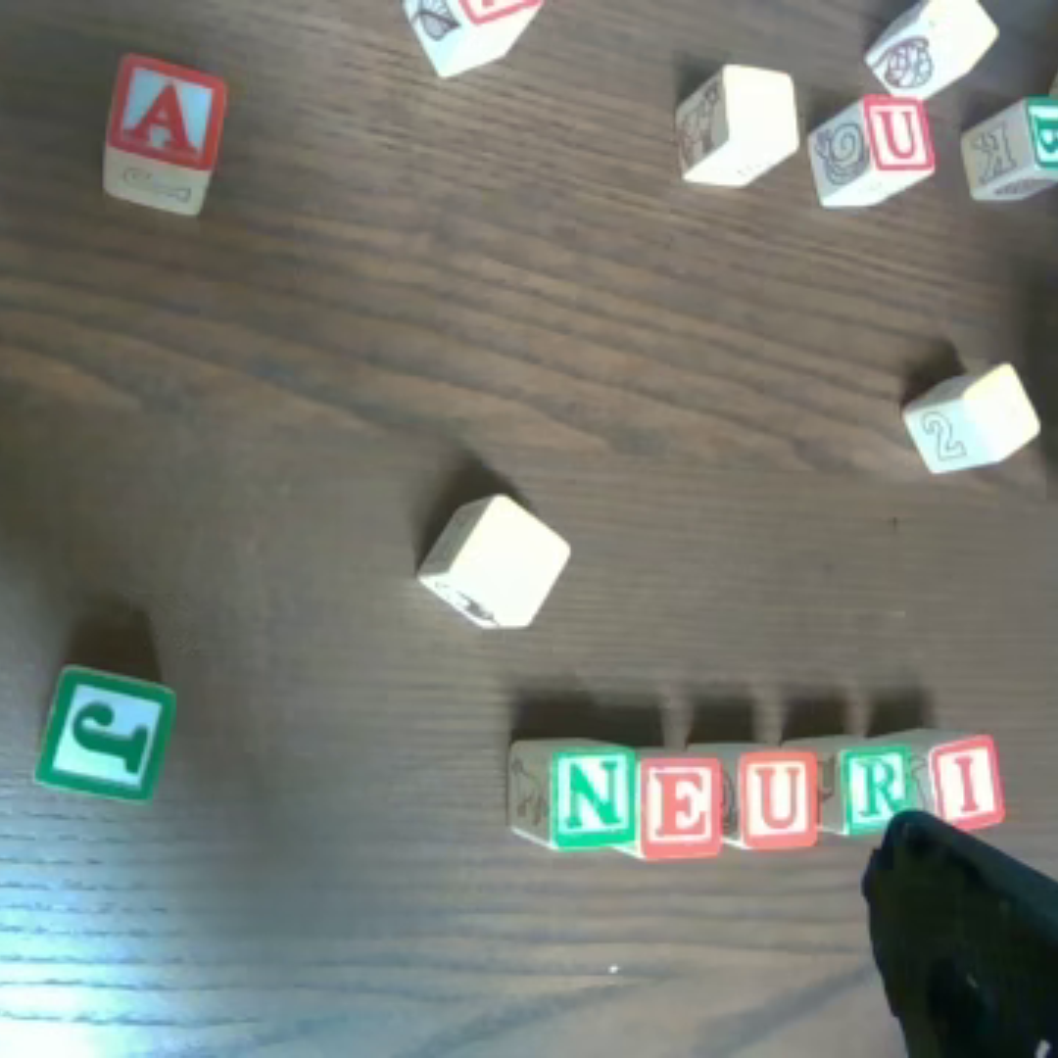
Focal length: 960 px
From the middle of the image, which direction, left or right, should a sideways sweep go so that it reaches the border having never met the green cube at column 110, row 718?
Answer: right
Scanning the photo bottom row first and moving up, which gets encountered later, the pale-sided cube at column 736, row 119 or the green cube at column 110, row 718?
Answer: the pale-sided cube
